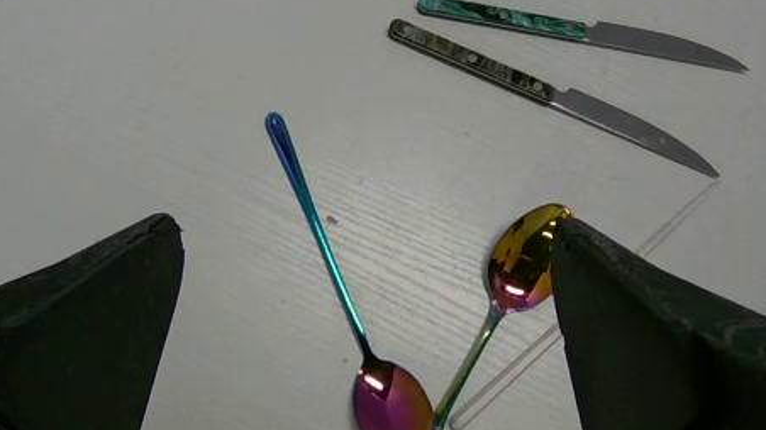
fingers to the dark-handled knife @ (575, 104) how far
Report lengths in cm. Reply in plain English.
Right now, the dark-handled knife @ (575, 104) is 31.8 cm from the gripper tips.

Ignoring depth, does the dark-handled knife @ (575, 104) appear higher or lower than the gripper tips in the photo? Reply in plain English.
The dark-handled knife @ (575, 104) is higher in the photo.

